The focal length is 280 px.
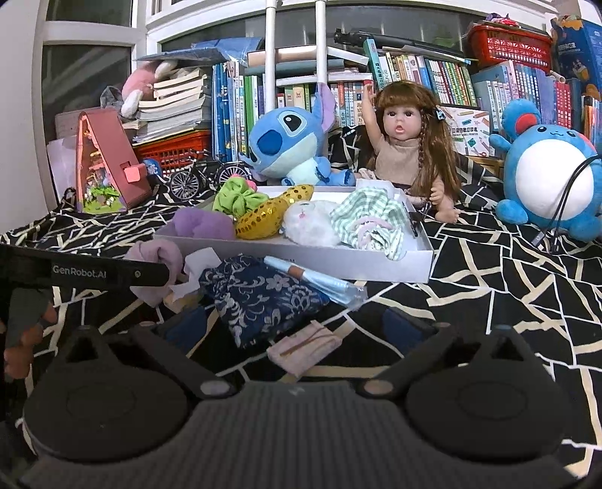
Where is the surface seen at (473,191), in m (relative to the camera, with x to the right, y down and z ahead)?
(0.318, -0.088, 0.431)

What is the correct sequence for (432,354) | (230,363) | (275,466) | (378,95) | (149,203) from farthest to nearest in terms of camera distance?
(149,203) > (378,95) > (230,363) > (432,354) > (275,466)

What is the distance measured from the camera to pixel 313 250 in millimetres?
252

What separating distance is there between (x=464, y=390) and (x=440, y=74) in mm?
641

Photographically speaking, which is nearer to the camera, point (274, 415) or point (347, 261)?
point (274, 415)

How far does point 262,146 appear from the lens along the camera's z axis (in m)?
0.452

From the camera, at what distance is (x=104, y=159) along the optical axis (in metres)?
0.477

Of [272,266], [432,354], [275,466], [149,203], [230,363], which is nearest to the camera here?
[275,466]

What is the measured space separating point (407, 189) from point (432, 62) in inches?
12.60

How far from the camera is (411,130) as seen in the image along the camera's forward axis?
0.394 m

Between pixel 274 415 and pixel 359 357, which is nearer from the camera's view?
pixel 274 415

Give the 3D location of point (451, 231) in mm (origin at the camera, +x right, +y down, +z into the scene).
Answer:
(212, -11, 345)

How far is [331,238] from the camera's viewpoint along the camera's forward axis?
29.9 cm

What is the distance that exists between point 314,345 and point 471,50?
764 mm

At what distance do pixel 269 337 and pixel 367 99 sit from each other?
1.360 ft

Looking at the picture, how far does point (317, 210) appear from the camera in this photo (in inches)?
12.54

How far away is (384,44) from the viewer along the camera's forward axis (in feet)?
1.570

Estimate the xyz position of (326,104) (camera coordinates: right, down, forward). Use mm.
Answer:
(53, -249, 474)

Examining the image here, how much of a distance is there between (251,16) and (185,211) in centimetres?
69.1

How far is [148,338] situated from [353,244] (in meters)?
0.238

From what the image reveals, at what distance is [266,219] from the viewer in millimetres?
318

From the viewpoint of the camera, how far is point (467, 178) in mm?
460

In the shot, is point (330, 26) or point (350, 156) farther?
point (330, 26)
